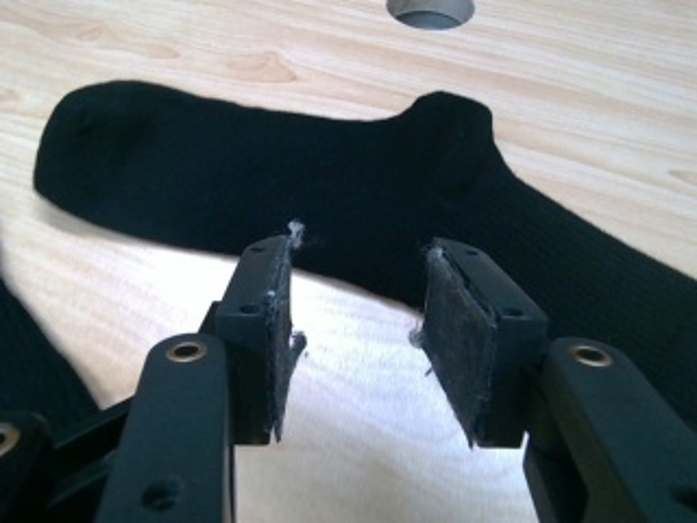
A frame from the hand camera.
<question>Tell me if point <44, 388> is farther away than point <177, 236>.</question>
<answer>no</answer>
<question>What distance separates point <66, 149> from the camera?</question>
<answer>Point <66, 149> sits about 182 mm away.</answer>
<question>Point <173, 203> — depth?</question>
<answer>Roughly 186 mm from the viewpoint.</answer>
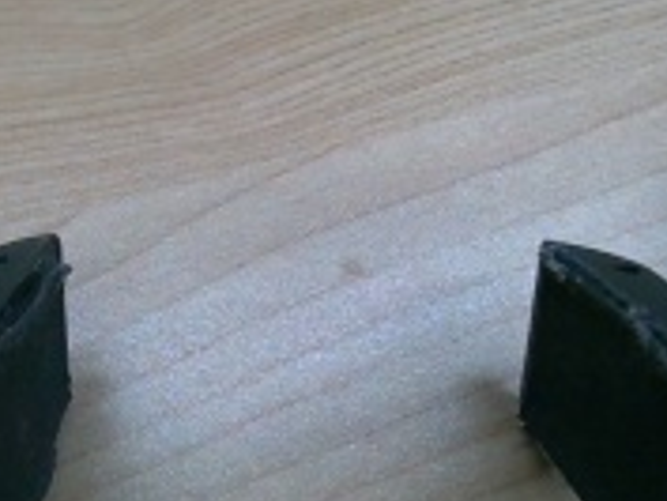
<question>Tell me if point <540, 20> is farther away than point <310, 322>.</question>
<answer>yes</answer>
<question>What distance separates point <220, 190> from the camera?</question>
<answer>Point <220, 190> sits about 122 mm away.</answer>
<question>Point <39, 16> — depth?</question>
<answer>Roughly 136 mm from the viewpoint.</answer>
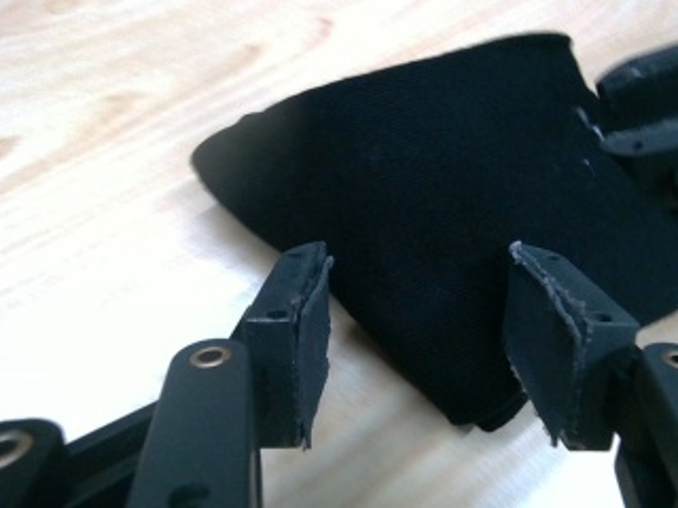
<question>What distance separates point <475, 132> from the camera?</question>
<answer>Point <475, 132> sits about 100 mm away.</answer>
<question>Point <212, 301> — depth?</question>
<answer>Roughly 121 mm from the viewpoint.</answer>
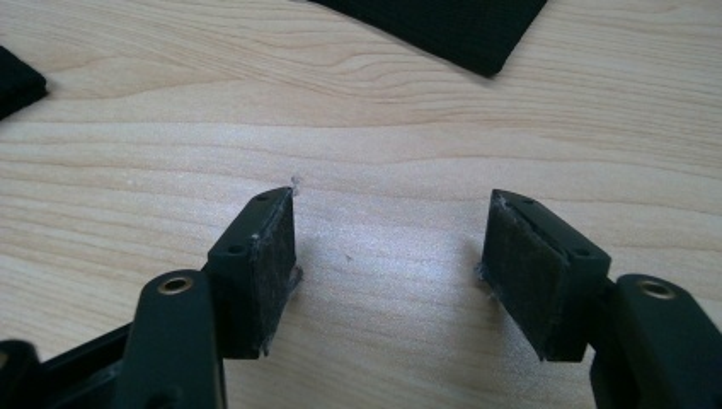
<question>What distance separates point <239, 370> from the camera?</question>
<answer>Point <239, 370> sits about 92 mm away.</answer>
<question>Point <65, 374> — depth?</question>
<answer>Roughly 53 mm from the viewpoint.</answer>
